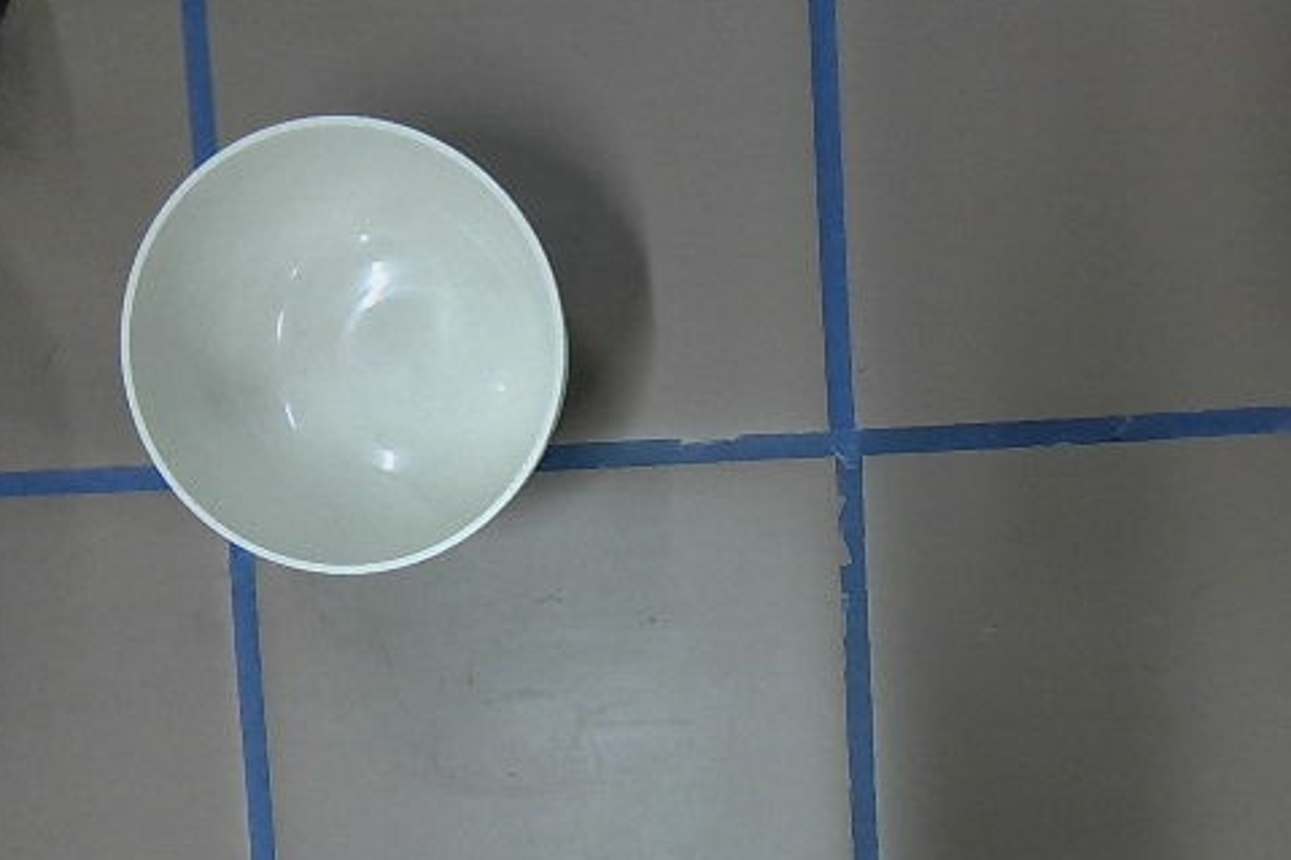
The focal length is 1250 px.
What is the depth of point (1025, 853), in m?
0.482
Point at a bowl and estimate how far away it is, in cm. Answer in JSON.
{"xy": [346, 341], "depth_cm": 47.6}
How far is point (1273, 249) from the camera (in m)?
0.458
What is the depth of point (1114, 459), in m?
0.467
